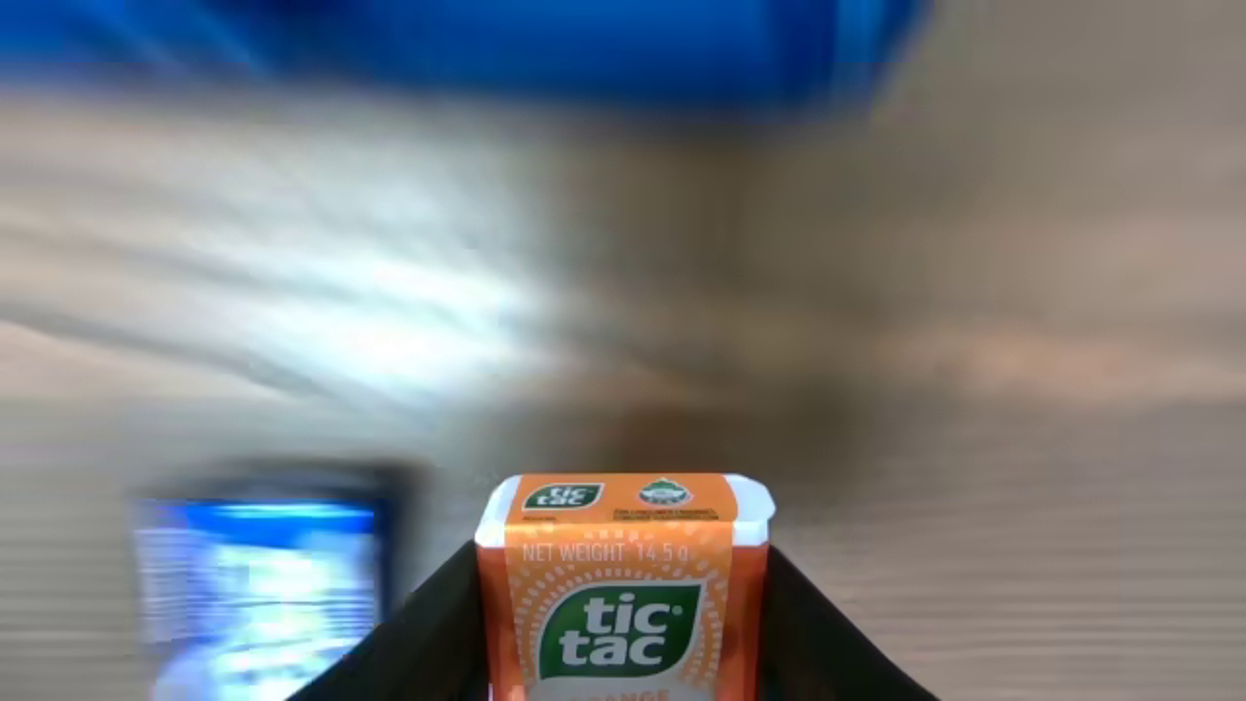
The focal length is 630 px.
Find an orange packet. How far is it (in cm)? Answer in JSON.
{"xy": [620, 555], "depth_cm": 7.5}
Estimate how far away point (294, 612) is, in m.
0.136
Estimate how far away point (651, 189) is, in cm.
13.9
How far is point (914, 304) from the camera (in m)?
0.146
